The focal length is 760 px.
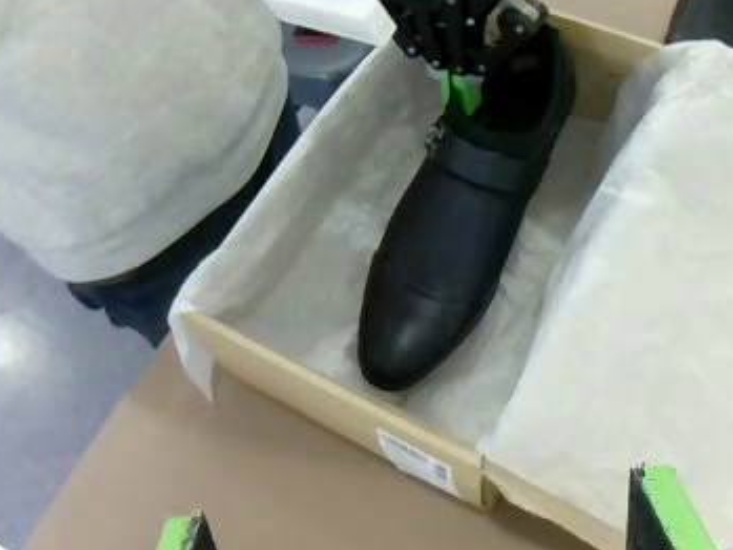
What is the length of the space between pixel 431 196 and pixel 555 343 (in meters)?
0.134

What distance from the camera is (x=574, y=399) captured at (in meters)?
0.406

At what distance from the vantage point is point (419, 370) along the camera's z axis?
48.5 cm

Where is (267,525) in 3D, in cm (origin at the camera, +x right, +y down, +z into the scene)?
(-7.0, 17.4, 50.9)

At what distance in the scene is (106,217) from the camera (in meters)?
0.652

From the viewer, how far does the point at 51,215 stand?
628 mm

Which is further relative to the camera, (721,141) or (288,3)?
(721,141)

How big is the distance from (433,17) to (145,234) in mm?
385

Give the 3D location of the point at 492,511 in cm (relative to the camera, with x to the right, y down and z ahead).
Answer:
(8.3, 15.8, 48.9)

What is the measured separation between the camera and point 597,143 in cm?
59.4

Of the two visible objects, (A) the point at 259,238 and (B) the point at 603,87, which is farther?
(B) the point at 603,87

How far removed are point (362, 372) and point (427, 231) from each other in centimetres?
12.5

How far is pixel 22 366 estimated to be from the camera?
171.6 cm

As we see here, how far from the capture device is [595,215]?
1.484 ft

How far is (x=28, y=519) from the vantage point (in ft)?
5.017

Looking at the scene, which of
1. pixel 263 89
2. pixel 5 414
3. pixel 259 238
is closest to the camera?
pixel 259 238

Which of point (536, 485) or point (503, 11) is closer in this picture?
point (536, 485)

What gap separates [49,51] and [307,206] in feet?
0.740

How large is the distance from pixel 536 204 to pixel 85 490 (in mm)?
418

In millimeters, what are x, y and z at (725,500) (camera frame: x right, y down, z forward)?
(225, 144, 431)

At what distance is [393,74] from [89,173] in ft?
0.868

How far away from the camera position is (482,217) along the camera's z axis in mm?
478

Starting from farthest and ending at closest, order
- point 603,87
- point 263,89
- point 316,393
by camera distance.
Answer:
1. point 263,89
2. point 603,87
3. point 316,393
